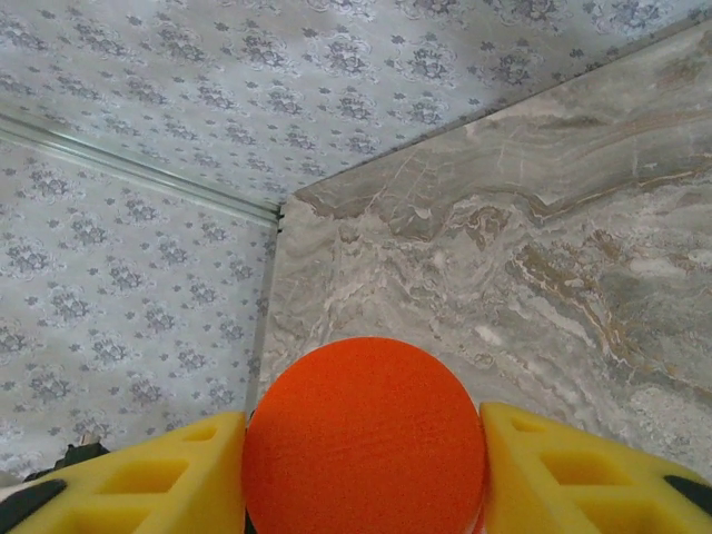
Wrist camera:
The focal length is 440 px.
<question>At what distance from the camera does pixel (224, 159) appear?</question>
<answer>Somewhere near 70 cm.</answer>
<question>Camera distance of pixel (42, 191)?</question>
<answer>63 cm or so.</answer>
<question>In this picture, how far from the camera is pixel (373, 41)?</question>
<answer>Approximately 43 cm.</answer>
